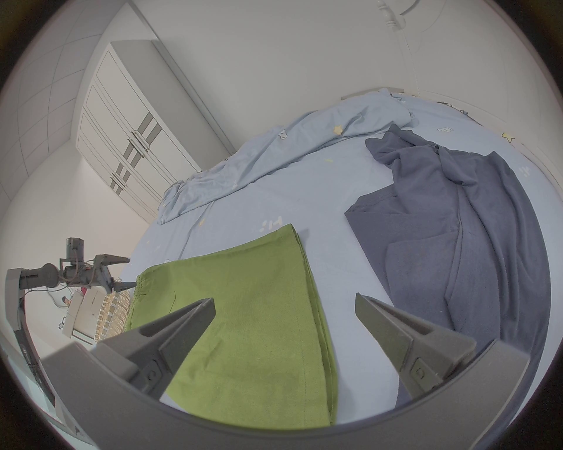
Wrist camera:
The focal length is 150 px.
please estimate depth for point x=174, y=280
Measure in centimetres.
31.4cm
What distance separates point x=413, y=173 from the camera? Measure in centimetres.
19.0cm
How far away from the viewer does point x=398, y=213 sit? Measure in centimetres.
18.0cm
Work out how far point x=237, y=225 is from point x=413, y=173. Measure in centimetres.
37.3cm
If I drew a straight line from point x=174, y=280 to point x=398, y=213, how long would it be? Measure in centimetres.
47.1cm
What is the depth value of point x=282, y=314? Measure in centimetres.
17.1cm
